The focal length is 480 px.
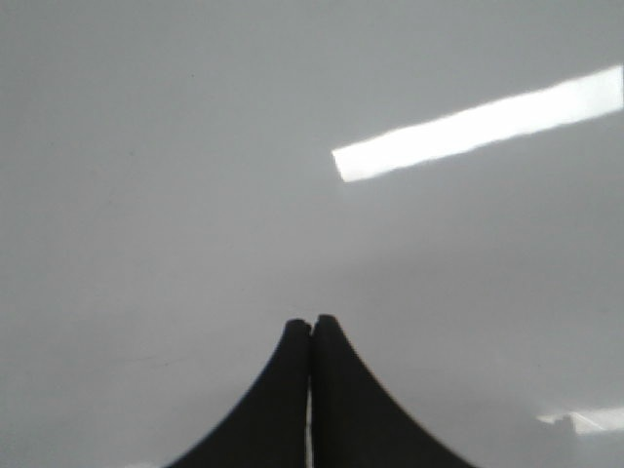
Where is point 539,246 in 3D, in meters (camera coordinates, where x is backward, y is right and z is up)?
(-0.208, 0.097, -0.010)

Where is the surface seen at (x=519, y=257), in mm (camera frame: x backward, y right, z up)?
(-209, 89, -15)

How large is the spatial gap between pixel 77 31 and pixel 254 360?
0.24 metres

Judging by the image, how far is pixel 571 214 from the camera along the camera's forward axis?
207 millimetres

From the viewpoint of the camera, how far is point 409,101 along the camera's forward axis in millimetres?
237

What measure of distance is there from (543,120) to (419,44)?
7.1cm

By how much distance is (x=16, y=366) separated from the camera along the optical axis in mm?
271

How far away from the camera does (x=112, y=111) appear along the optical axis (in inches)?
11.32

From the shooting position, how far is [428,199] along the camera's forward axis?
225mm

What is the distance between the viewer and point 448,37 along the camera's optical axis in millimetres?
238

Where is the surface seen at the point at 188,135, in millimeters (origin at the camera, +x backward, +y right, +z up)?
(-269, -71, 50)

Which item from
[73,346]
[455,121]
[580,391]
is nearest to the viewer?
[580,391]

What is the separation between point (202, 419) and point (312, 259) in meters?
0.10

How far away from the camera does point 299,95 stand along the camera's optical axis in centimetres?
25.4

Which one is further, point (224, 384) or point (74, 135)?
point (74, 135)

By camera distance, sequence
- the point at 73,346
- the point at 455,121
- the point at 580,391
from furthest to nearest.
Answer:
the point at 73,346 > the point at 455,121 > the point at 580,391

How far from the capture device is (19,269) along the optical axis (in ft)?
0.93

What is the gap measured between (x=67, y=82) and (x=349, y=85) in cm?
18.3

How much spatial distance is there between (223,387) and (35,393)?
11.3 centimetres

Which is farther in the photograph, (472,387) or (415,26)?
(415,26)

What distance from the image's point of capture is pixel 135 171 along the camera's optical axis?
0.27m

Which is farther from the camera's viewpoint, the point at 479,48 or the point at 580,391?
the point at 479,48

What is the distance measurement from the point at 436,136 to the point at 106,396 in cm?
21.4
